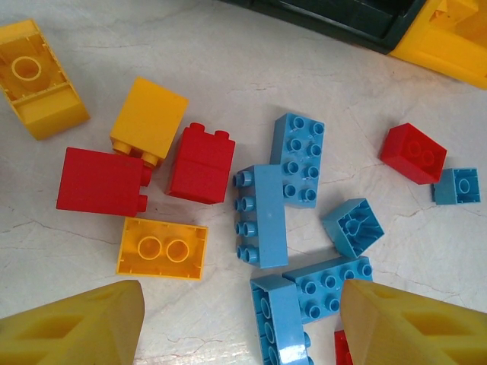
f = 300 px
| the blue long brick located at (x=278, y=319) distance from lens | 17.9 centimeters. |
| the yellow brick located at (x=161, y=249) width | 3.0 centimeters. |
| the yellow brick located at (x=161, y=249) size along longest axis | 4.7 centimeters. |
